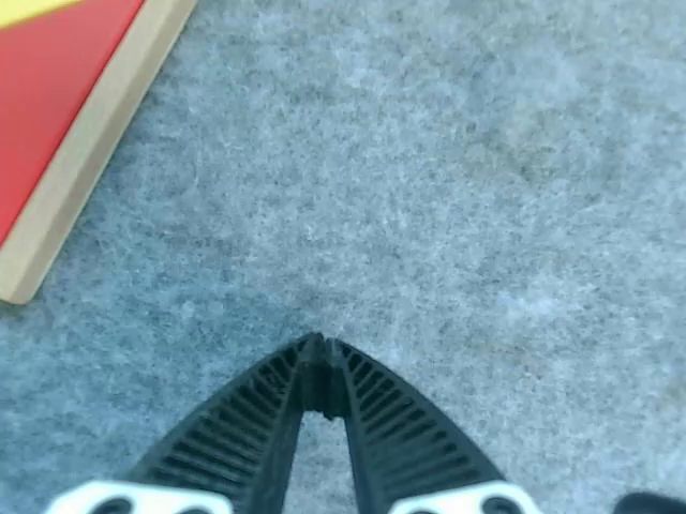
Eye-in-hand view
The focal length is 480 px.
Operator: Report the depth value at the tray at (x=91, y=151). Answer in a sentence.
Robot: The camera's distance to the tray at (x=91, y=151) comes out to 14.2 centimeters.
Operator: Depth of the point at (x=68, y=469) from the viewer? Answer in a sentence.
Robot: The distance from the camera to the point at (x=68, y=469) is 13.3 centimeters.
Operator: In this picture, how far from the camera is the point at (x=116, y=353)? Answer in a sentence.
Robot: In camera coordinates, the point at (x=116, y=353) has a depth of 13.9 centimeters.
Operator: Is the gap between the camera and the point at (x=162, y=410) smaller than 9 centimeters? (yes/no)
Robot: no
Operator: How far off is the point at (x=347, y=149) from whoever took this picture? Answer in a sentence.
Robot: The point at (x=347, y=149) appears at a camera distance of 15.0 centimeters.
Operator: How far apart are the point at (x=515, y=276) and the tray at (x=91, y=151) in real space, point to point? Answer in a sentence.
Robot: The distance from the point at (x=515, y=276) to the tray at (x=91, y=151) is 13.0 centimeters.
